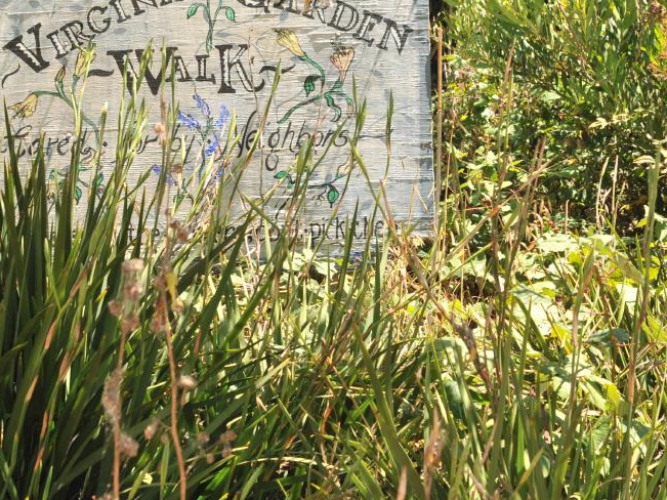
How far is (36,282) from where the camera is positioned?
2.29 metres

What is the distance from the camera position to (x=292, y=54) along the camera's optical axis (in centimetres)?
447

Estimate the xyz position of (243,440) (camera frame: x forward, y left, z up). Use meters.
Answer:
(2.36, 0.18, -0.37)

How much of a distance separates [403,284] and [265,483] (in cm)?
88

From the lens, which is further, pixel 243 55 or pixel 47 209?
pixel 243 55

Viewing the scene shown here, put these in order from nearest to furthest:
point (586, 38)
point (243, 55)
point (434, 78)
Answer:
point (243, 55), point (586, 38), point (434, 78)

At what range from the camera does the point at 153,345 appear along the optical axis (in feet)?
7.14

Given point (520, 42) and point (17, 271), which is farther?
point (520, 42)

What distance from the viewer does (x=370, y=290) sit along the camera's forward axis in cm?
302

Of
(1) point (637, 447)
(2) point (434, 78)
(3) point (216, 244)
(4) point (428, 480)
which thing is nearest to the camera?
(4) point (428, 480)

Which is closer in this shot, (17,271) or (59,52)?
(17,271)

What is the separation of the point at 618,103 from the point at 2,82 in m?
2.77

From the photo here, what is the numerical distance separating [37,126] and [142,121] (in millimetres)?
2235

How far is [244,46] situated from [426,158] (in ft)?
2.64

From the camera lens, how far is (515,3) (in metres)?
5.71

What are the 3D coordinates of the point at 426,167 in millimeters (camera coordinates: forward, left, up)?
(4438, -349, 308)

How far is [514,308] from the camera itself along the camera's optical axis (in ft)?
10.6

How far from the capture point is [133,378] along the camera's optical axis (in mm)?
2211

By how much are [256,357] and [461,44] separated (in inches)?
155

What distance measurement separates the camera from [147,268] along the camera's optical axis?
2.36m

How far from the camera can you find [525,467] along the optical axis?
2009mm

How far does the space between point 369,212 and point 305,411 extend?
237cm

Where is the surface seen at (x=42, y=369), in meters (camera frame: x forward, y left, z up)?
(2.19, 0.52, -0.21)
